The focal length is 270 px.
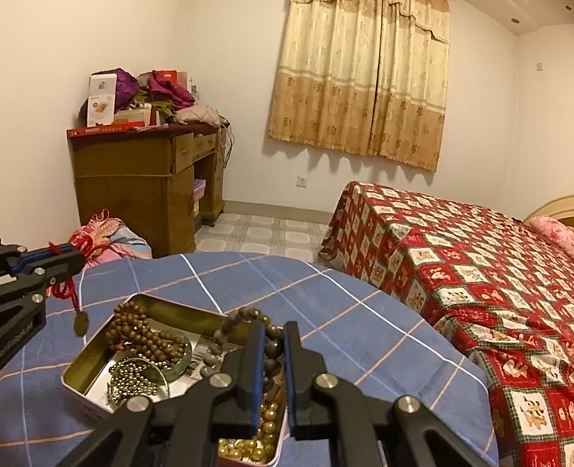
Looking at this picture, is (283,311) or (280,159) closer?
(283,311)

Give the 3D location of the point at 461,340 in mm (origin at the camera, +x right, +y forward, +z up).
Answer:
(304, 359, -172)

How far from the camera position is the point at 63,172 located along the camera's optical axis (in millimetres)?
947

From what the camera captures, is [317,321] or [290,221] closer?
[317,321]

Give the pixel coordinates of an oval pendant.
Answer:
(81, 324)

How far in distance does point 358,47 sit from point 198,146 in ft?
4.967

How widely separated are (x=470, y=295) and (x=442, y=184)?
2175 millimetres

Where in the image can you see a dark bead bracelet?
[244,318]

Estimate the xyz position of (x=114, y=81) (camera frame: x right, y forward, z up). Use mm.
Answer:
(-783, 915, 748)

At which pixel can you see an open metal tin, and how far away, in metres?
(82, 359), 0.178 metres

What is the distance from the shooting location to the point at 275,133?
2.055 meters

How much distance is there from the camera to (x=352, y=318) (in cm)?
35.3

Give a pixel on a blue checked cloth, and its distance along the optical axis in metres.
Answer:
[366,335], 0.323 metres

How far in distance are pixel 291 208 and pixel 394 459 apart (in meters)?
2.357

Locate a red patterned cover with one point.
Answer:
(497,278)

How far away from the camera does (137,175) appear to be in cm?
105.8

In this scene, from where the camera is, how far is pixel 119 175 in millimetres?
1054

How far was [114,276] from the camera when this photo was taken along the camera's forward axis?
1.141ft

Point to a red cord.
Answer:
(71, 289)

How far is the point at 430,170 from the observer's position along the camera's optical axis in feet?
7.068

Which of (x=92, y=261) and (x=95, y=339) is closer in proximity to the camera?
(x=95, y=339)

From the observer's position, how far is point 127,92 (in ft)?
3.523

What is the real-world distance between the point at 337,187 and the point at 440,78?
1.435m
